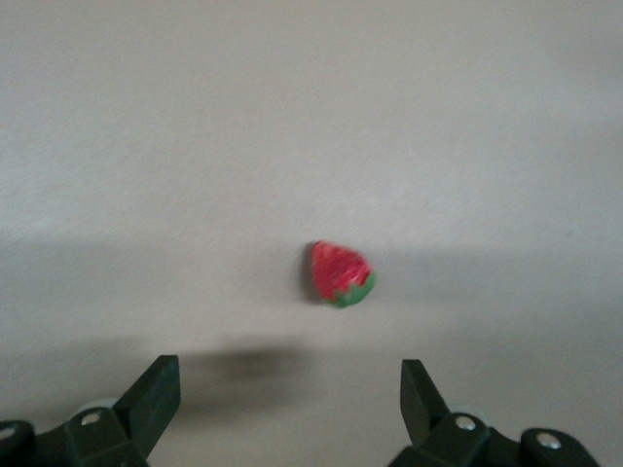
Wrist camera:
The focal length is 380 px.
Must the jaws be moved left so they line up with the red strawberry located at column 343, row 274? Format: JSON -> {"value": false}
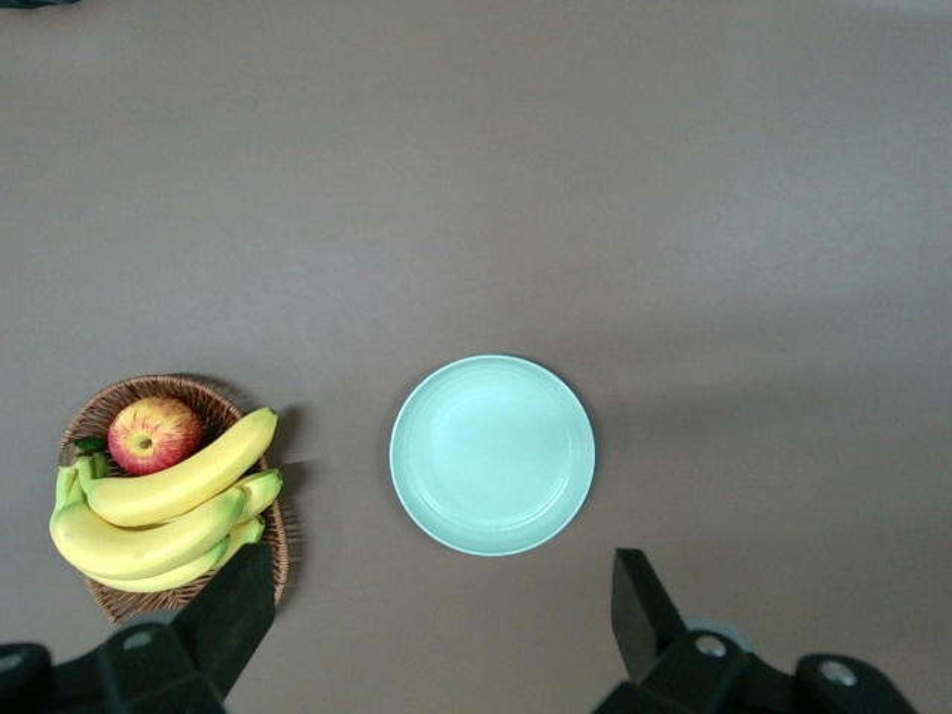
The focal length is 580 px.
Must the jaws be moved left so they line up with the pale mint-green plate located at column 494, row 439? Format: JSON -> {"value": false}
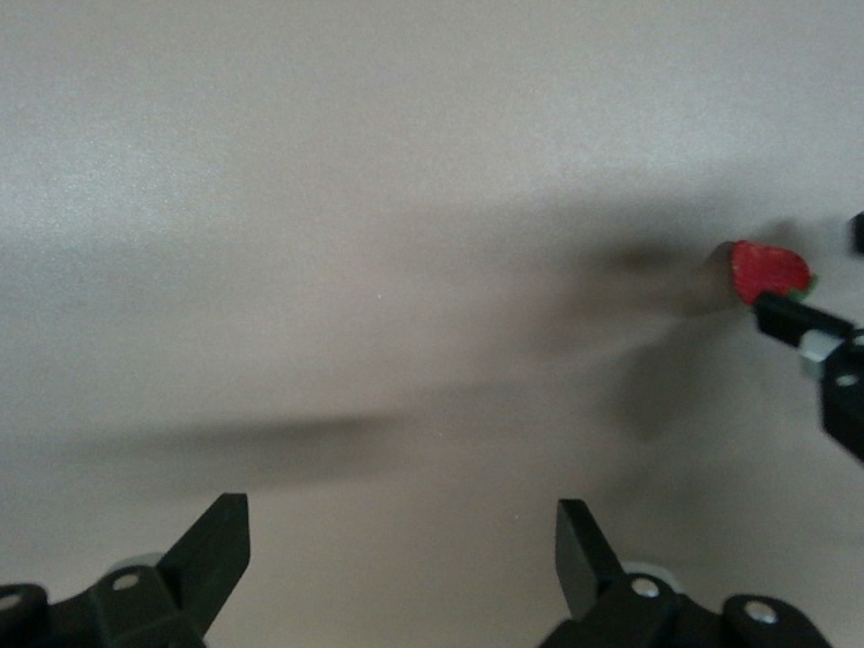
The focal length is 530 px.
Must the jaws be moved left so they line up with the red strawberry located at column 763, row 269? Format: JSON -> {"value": false}
